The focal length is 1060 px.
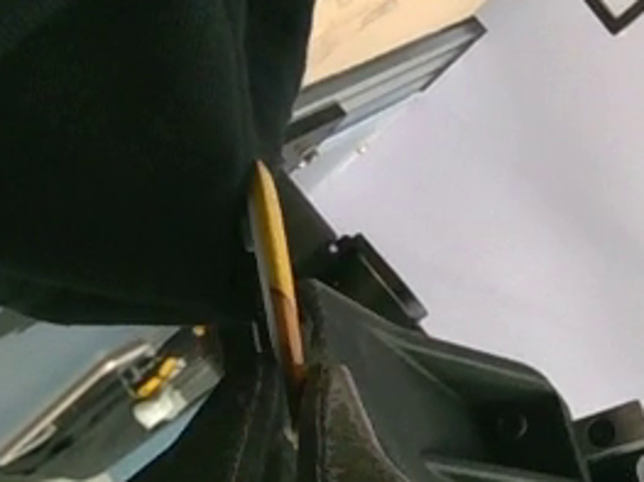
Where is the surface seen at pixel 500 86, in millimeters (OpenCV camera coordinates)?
(137, -119, 802)

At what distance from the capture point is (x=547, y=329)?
2.759ft

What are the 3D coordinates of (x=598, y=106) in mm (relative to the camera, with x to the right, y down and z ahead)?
(203, -99, 765)

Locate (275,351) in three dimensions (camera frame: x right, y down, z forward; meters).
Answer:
(-0.006, 0.014, 0.135)

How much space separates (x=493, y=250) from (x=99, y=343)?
315 millimetres

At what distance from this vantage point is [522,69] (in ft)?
2.586

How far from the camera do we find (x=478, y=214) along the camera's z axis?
2.772 feet

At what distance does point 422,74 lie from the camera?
2.513 ft

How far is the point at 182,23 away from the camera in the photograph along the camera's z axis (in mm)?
148

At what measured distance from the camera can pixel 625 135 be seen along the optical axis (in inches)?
29.92

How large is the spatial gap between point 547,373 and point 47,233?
2.438 feet

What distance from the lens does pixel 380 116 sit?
0.805m

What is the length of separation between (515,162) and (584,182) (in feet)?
0.184

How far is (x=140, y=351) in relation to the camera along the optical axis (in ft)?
3.204

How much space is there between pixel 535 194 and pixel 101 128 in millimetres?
695

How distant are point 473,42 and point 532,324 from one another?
229mm

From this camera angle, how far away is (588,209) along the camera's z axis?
0.794m
